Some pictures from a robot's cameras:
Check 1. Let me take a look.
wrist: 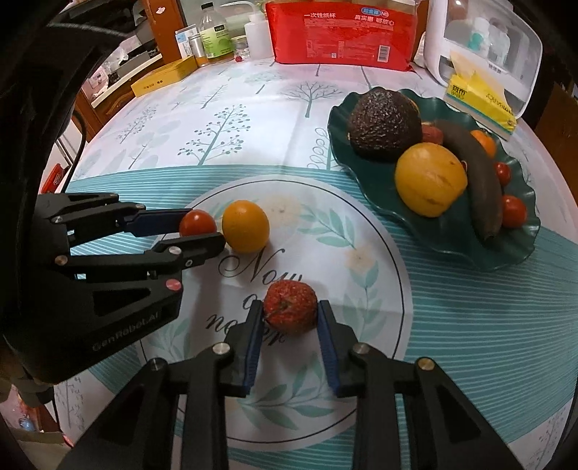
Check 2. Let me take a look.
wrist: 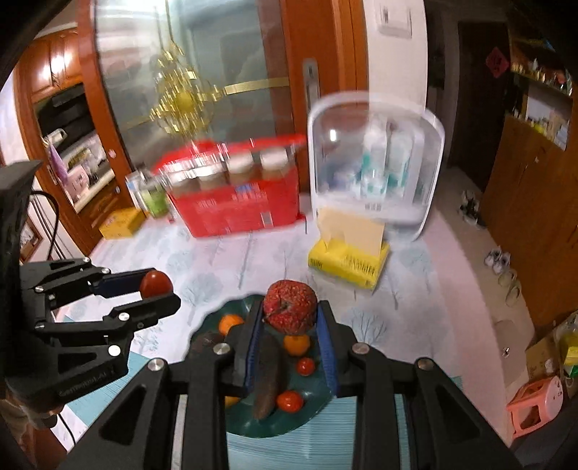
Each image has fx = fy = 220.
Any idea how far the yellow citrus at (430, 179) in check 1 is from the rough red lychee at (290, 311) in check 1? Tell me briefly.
Roughly 0.113 meters.
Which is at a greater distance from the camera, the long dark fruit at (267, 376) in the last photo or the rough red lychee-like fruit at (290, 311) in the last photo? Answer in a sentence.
The farther one is the long dark fruit.
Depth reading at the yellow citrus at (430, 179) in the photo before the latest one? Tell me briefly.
Somewhere near 0.111 meters.
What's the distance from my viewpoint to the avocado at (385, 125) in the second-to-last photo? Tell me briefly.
0.134 meters.
